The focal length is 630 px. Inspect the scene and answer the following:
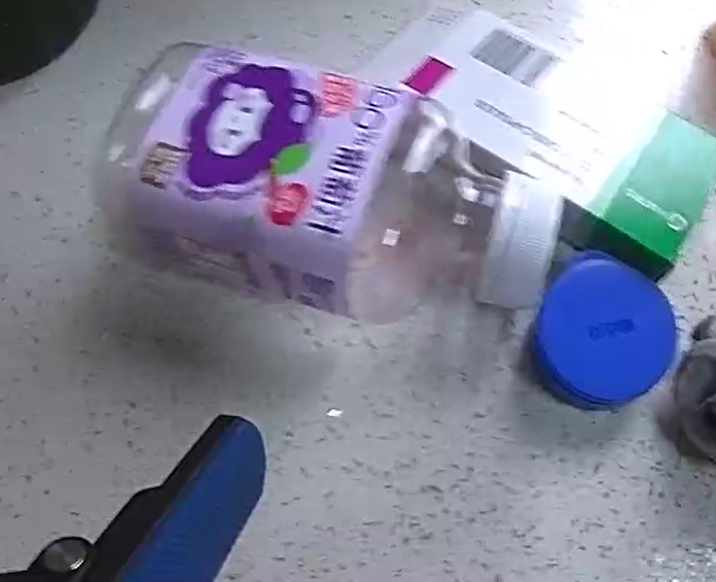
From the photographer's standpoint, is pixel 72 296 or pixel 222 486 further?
pixel 72 296

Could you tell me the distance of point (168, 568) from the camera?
3.41 inches

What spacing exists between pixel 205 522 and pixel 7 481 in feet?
0.451

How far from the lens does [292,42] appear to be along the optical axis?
247 mm

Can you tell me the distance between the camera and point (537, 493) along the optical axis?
0.178 metres

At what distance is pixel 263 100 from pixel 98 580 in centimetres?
13.6

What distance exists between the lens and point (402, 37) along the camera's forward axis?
21.9 centimetres

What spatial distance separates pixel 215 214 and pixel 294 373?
59 millimetres

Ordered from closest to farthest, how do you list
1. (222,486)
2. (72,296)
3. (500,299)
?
1. (222,486)
2. (500,299)
3. (72,296)

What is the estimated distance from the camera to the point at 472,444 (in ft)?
0.608

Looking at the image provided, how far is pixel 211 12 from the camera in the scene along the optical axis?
257mm

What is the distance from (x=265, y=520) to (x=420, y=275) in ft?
0.287

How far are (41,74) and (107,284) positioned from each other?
0.382 feet

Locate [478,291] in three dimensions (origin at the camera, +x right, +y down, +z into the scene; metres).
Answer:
(0.033, 0.000, 0.171)

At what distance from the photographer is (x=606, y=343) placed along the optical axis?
17.5cm

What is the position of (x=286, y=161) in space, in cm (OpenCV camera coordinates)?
(-2.0, -3.4, 16.6)

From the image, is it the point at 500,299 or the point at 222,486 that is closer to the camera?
the point at 222,486

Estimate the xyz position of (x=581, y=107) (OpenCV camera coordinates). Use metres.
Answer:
(0.074, -0.062, 0.195)

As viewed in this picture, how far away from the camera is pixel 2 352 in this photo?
0.676ft

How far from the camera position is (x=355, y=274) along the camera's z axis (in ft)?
0.536

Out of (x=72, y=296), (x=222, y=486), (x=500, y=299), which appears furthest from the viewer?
(x=72, y=296)

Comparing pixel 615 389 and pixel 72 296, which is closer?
pixel 615 389

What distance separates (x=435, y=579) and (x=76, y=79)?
239 mm
